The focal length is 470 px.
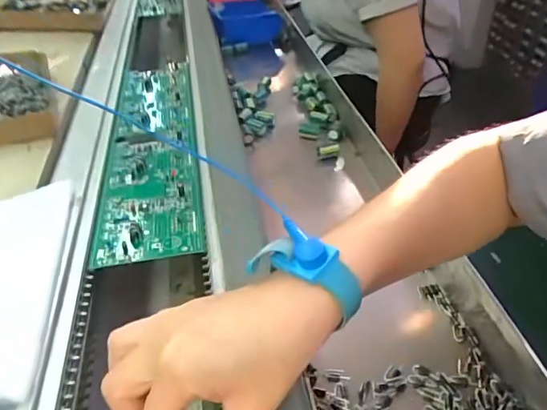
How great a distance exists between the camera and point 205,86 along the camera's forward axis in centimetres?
60.7

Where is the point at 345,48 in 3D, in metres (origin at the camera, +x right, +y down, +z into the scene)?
(0.151, -0.331, 0.985)

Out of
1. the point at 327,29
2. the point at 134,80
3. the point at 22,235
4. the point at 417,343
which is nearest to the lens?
the point at 22,235

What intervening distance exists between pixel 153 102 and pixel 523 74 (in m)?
2.178

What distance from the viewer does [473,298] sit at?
37.2cm

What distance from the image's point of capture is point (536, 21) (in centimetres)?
208.9

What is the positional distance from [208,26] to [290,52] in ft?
0.531

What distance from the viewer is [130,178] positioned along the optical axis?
0.471m

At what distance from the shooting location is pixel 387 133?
1.221 m

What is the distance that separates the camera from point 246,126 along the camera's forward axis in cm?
63.0

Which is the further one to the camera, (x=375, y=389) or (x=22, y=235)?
(x=22, y=235)

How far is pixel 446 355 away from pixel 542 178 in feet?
0.908

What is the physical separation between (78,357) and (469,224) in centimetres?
28.5

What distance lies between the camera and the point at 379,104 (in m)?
1.126

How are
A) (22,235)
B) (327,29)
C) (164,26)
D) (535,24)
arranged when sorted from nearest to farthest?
1. (22,235)
2. (327,29)
3. (164,26)
4. (535,24)

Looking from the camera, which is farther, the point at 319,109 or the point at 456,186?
the point at 319,109

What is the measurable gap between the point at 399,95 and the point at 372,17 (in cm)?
31.3

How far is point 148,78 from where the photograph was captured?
65.8cm

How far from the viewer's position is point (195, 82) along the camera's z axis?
63.3 centimetres

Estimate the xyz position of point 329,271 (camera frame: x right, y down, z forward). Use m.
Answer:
(0.030, 0.035, 0.250)

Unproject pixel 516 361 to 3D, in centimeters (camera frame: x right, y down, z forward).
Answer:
(17.5, 11.3, 33.6)

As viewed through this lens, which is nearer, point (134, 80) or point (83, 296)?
point (83, 296)
